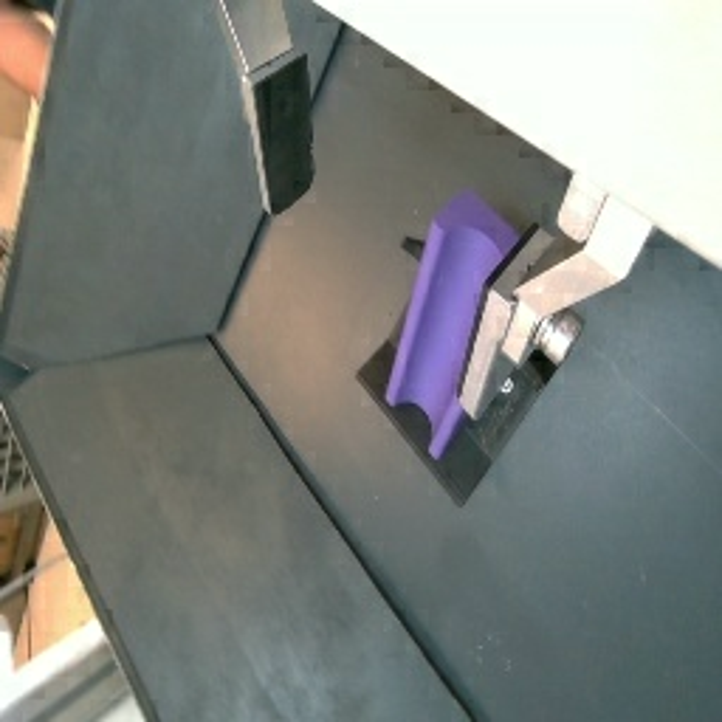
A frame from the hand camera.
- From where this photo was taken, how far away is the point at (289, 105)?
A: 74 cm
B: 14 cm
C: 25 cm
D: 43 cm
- B
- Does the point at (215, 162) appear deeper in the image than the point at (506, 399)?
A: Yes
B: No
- A
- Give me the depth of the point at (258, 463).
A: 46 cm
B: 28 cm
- A
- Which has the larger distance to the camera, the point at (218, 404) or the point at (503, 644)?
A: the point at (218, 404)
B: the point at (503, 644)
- A
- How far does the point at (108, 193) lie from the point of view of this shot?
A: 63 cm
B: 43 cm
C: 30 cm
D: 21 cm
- B
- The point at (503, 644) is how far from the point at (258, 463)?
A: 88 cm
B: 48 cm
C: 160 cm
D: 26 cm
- D
